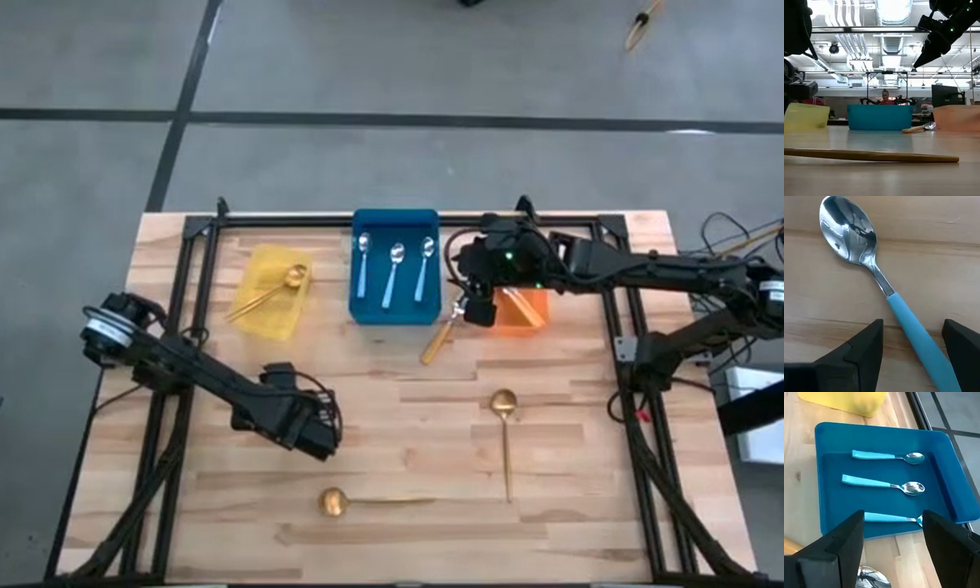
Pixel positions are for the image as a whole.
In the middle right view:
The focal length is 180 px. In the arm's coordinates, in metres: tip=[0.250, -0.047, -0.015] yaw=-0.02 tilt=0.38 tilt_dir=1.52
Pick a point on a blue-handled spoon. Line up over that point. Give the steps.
Blue-handled spoon: pixel (881, 282)
Where the gripper would land: (915, 326)
Offset right in the picture ~ -0.021 m
Offset up in the picture ~ 0.027 m
Picture right, in the arm's axes = (cos(yaw), sin(yaw)) = (cos(-0.02), sin(-0.02)) = (1.000, -0.020)
Picture up, in the arm's axes = (-sin(yaw), cos(yaw)) = (0.020, 1.000)
Move = offset right * picture right + offset up * picture up = -0.021 * (1.000, -0.020) + 0.027 * (0.020, 1.000) = (-0.020, 0.027) m
Goal = tip + move = (0.250, -0.047) + (-0.020, 0.027) = (0.230, -0.020) m
Distance to move = sqrt((-0.020)**2 + 0.027**2) = 0.034 m
Lined up to begin with (within 0.02 m)? 0.034 >= 0.02, so no
